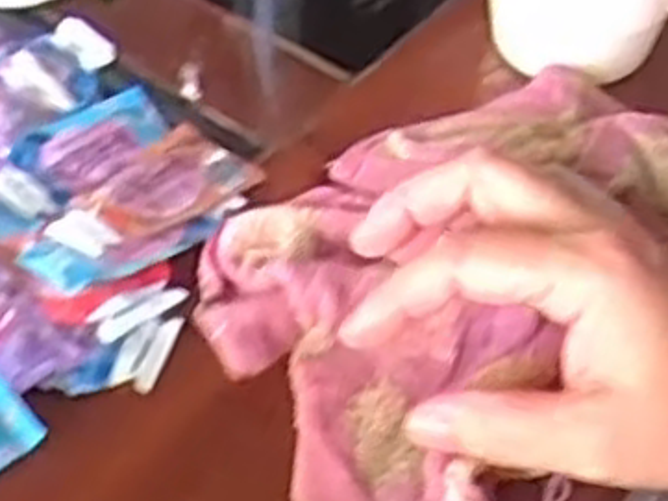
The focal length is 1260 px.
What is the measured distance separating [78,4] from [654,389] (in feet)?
1.039

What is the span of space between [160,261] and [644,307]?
17.4cm

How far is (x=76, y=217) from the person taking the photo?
0.464 metres

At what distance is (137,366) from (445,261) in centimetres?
11.8

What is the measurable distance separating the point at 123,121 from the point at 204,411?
144 mm

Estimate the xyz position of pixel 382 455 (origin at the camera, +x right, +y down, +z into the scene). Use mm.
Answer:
(15, 66, 402)

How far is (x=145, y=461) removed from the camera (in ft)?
1.331

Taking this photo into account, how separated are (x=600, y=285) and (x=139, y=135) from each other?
0.221m

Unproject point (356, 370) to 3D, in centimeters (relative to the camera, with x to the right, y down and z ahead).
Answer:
(0.7, 4.0, 41.7)

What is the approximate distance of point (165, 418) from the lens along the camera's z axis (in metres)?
0.416

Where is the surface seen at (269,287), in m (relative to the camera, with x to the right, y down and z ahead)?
(-0.022, 0.013, 0.429)

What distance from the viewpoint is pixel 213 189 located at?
47.6 cm

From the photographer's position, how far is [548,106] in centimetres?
48.9

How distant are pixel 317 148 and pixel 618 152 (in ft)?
0.396

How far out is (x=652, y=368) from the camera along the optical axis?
1.166ft

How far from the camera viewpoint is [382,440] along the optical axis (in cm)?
40.3

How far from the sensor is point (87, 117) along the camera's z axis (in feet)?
1.663

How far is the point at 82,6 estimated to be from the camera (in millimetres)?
553
